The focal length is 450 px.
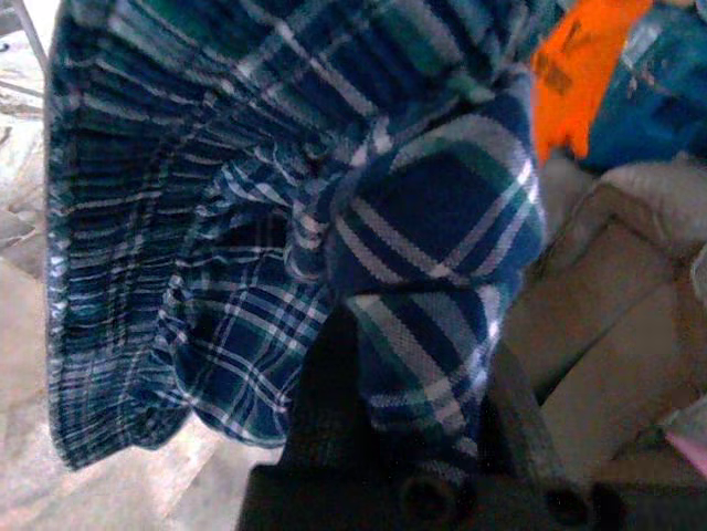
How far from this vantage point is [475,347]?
0.189 ft

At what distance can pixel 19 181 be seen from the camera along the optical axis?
3.385ft

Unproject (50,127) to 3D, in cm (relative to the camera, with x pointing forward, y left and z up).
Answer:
(8.0, 5.5, 2.3)

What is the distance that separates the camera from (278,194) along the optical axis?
107mm

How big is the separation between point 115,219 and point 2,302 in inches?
36.88

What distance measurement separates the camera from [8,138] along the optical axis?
3.679 feet

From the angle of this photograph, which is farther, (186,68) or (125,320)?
(125,320)

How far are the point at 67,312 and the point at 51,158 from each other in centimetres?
5.3

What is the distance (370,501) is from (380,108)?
0.178ft

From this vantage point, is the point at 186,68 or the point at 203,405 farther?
the point at 203,405

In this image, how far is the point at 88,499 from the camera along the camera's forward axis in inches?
25.22

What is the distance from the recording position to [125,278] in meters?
0.13

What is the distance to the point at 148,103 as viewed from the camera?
0.262 ft

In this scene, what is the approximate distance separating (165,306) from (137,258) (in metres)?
0.03

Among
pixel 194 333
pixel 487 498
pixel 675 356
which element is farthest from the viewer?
pixel 675 356

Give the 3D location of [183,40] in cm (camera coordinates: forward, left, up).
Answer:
(6.8, 2.6, 3.3)

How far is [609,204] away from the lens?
0.62m

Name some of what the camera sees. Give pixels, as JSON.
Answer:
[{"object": "plaid", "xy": [276, 210]}]
